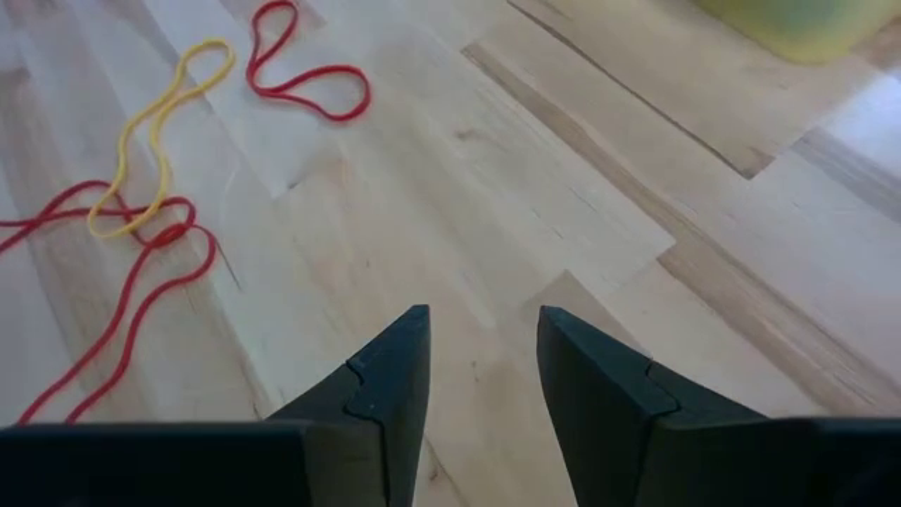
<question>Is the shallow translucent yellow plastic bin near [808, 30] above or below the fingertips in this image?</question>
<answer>Above.</answer>
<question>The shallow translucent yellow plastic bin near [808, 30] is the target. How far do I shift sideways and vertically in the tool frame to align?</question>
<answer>Right 16.8 cm, then up 7.9 cm.</answer>
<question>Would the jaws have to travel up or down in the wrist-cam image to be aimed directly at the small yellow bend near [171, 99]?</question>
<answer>Up.</answer>
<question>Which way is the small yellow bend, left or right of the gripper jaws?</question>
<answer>Left.</answer>
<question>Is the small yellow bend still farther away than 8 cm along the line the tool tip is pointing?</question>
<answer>Yes.</answer>
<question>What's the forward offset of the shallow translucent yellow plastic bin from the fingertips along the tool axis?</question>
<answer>~15.5 cm.</answer>
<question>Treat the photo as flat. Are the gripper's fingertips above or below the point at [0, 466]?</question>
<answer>Above.</answer>
